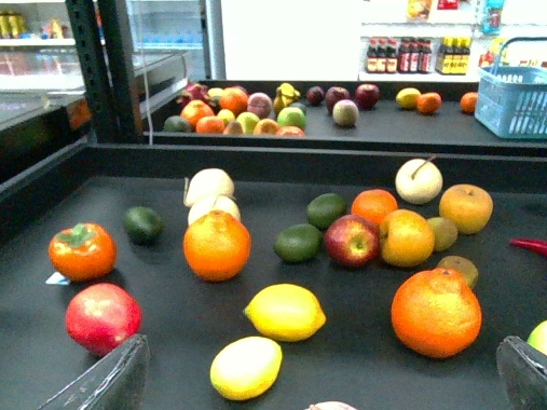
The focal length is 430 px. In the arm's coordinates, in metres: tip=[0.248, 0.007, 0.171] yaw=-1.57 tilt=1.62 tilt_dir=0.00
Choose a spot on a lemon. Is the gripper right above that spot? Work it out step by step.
Lemon: at (285, 312)
Where the gripper would land: below the image
Gap right in the image ≈ -0.014 m
Gap up in the image ≈ 0.343 m
Image right, in the arm's axes = (cos(yaw), sin(yaw)) = (cos(-1.57), sin(-1.57)) = (0.001, -1.000)
Image up, in the arm's axes = (-sin(yaw), cos(yaw)) = (1.000, 0.001)
Move = gap right * image right + gap up * image up = -0.014 * (0.001, -1.000) + 0.343 * (1.000, 0.001) = (0.343, 0.014) m
Target = tip + move = (0.248, 0.007) + (0.343, 0.014) = (0.591, 0.021) m
Length of the move = sqrt(0.343^2 + 0.014^2) = 0.343 m
Lined up (within 0.02 m)? 0.343 >= 0.02, so no
